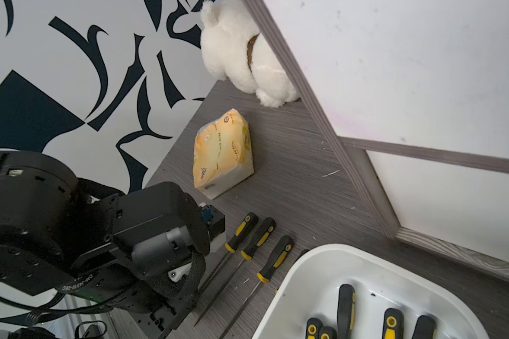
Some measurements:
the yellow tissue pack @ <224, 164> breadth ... 11.1 cm.
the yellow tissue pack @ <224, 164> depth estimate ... 45.9 cm.
